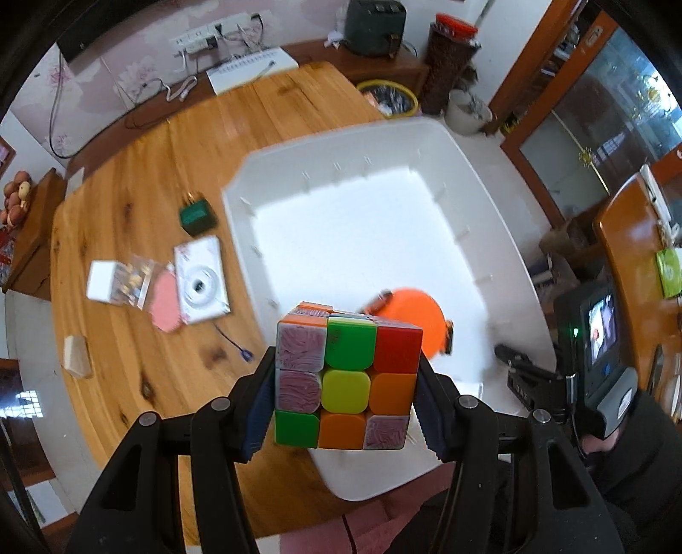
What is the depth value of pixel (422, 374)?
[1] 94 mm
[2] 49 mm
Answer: [1]
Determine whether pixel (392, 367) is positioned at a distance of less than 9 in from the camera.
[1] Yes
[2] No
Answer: [1]
